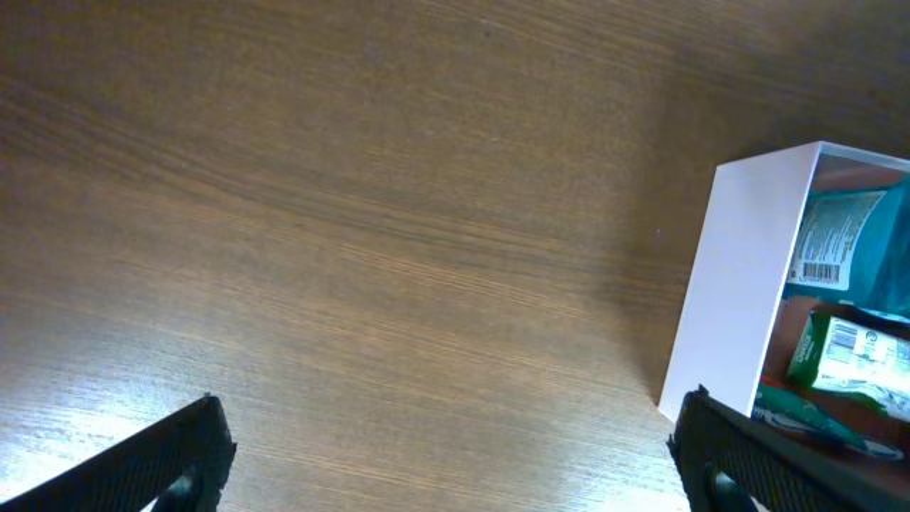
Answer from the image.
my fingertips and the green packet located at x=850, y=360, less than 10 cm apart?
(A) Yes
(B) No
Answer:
(B) No
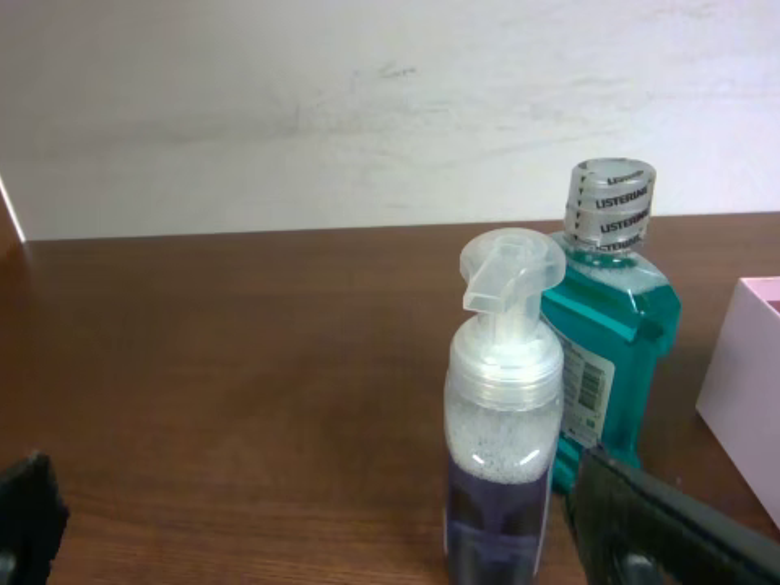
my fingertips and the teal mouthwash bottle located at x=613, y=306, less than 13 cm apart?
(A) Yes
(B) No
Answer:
(B) No
